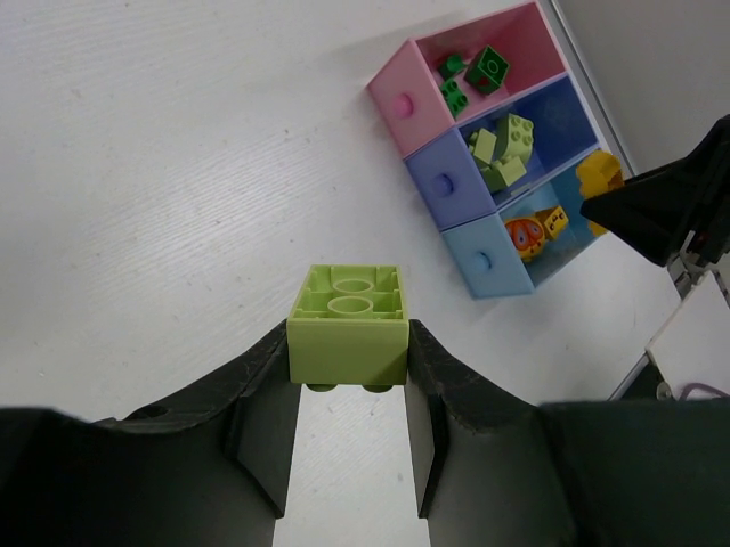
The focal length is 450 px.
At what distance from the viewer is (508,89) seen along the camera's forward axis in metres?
0.475

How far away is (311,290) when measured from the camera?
5.63 inches

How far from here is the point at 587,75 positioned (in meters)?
0.583

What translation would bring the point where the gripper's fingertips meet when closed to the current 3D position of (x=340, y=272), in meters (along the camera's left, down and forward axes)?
(0.004, -0.019, 0.004)

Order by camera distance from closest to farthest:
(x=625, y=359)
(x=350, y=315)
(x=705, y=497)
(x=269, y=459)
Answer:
(x=705, y=497), (x=269, y=459), (x=350, y=315), (x=625, y=359)

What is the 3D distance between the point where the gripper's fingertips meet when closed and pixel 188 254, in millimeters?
210

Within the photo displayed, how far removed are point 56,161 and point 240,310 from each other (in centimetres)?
15.3

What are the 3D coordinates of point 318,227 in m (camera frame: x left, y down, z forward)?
(0.040, -0.043, 0.365)

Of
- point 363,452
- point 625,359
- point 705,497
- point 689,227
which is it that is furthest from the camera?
point 625,359

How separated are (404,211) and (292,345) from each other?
300 millimetres

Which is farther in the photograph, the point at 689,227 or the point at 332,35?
the point at 332,35

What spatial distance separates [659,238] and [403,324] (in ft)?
0.927

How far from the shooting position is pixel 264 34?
14.26 inches

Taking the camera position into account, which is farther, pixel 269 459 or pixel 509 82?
pixel 509 82

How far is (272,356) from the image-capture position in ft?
0.350

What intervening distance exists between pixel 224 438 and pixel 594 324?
51.9 centimetres

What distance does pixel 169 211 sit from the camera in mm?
314

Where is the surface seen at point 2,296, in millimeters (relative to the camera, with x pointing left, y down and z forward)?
(220, 10, 266)

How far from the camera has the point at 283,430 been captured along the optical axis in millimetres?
111

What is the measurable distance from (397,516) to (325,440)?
94 mm

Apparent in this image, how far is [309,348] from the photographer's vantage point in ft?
0.384

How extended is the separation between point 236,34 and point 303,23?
2.47 inches

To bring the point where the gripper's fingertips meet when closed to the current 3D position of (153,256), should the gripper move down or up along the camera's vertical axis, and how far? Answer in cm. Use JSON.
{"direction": "up", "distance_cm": 3.2}

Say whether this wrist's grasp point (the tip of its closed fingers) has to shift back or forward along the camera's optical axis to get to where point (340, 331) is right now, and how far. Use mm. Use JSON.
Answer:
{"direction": "back", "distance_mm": 35}

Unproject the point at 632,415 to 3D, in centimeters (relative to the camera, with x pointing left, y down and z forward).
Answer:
(-2.0, 1.0, 3.3)

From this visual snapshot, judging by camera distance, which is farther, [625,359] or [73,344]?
[625,359]

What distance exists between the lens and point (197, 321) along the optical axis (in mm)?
314
